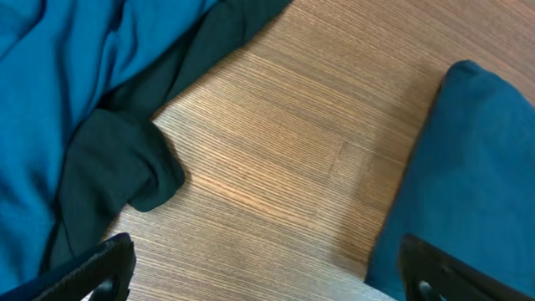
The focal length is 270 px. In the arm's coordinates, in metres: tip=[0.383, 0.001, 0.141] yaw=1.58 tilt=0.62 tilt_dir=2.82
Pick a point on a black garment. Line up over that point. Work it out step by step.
Black garment: pixel (121, 168)
Spot straight below the gripper: (228, 208)
Error right in the picture ≈ -0.080 m
Error up in the picture ≈ 0.033 m
Picture right, in the arm's axes = (cos(yaw), sin(yaw)) = (cos(1.58), sin(1.58)) = (-0.009, 1.000)
Picture up, in the arm's axes = (-sin(yaw), cos(yaw)) = (-1.000, -0.009)
Move = error right * picture right + error up * picture up = -0.080 * (-0.009, 1.000) + 0.033 * (-1.000, -0.009) = (-0.032, -0.080) m
New position = tip + move = (0.383, 0.001) + (-0.032, -0.080) = (0.351, -0.079) m
Length of the move = sqrt((-0.032)^2 + (-0.080)^2) = 0.086 m
Lined up before the move (within 0.02 m)? 0.086 >= 0.02, so no
